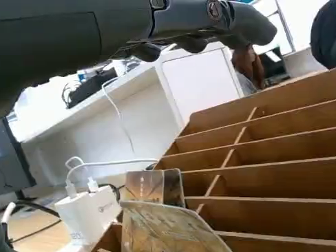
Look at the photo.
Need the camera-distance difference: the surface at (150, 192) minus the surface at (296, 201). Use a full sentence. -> The depth of the surface at (150, 192) minus the depth of the surface at (296, 201) comes out to 3.0 inches.
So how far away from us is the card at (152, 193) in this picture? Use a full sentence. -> The z-distance from the camera to the card at (152, 193) is 8.6 inches.
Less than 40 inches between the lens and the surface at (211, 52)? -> Yep.
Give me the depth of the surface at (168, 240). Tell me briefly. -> The camera depth at the surface at (168, 240) is 5.4 inches.
